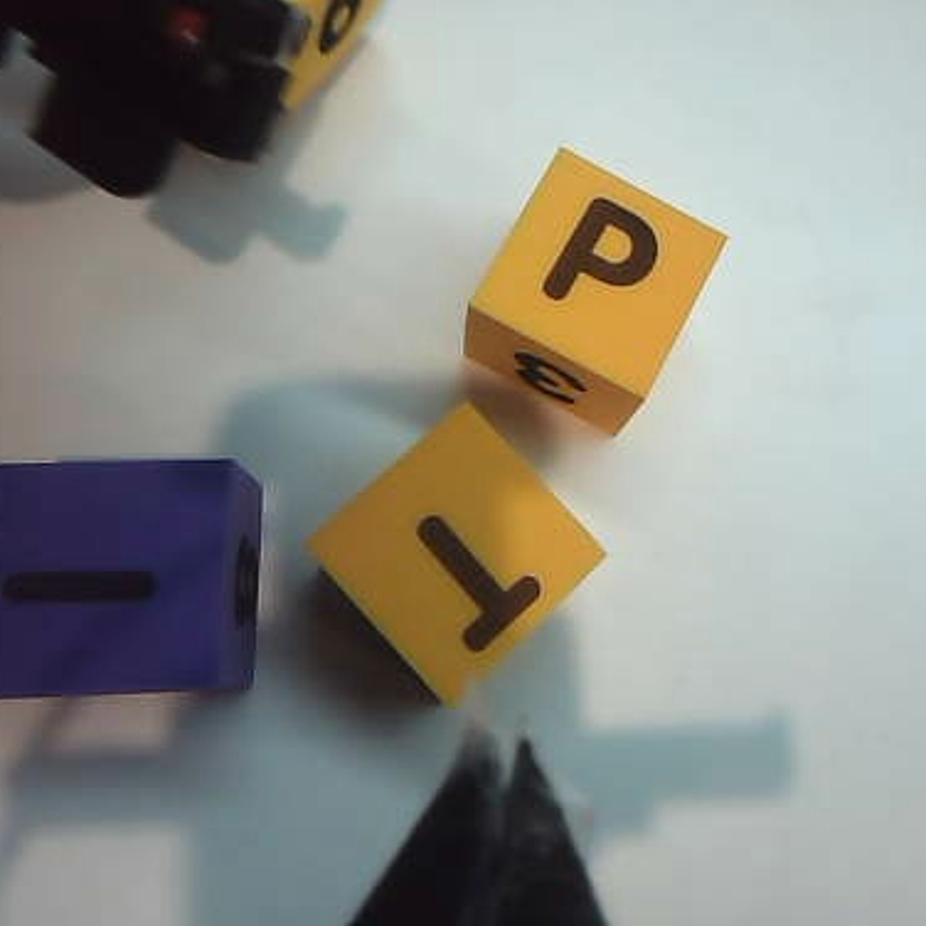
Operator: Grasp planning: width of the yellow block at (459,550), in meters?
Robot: 0.049
